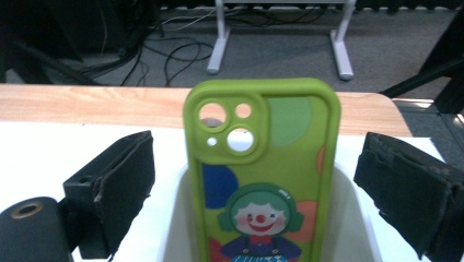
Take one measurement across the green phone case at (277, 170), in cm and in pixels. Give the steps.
Real size ≈ 7.4 cm
Edge pixels: (189, 170), (332, 170)
Apparent size = 332 − 189 = 143 px
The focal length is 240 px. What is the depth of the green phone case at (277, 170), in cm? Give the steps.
Distance from the camera = focal length × real size / apparent size = 240 × 7.4 / 143 = 12.4 cm
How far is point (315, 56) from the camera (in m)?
1.483
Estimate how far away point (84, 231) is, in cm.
6.2
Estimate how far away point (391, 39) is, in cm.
157.4
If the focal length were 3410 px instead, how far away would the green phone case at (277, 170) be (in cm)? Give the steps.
Distance from the camera = focal length × real size / apparent size = 3410 × 7.4 / 143 = 176.5 cm
